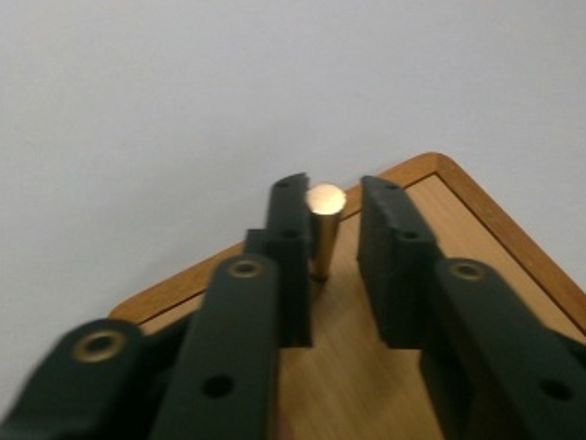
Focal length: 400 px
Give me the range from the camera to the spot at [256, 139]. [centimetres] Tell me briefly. From the viewpoint of this photo, the spot at [256, 139] is 16.8 cm away.
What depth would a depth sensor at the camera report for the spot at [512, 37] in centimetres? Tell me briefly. In camera coordinates, the spot at [512, 37] has a depth of 20.4 cm.
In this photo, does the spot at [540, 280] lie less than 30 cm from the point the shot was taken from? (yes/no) Yes.
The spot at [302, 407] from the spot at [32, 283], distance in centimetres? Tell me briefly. As the crow flies, the spot at [302, 407] to the spot at [32, 283] is 9.8 cm.
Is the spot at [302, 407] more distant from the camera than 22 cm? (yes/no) No.
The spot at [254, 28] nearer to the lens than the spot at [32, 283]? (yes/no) No.
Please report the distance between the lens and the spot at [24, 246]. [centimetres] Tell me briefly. The spot at [24, 246] sits 14.3 cm from the camera.
